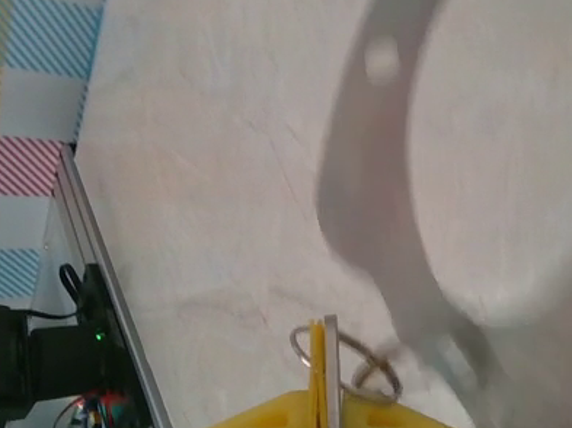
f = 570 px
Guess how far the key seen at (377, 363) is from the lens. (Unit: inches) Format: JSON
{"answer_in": 9.5}
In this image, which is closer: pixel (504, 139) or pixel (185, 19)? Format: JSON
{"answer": "pixel (504, 139)"}
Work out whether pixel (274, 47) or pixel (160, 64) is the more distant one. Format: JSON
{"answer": "pixel (160, 64)"}
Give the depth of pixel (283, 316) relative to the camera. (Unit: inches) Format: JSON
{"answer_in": 11.8}
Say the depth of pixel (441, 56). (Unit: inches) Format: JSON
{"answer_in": 8.4}
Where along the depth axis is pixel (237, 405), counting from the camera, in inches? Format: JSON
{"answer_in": 13.3}
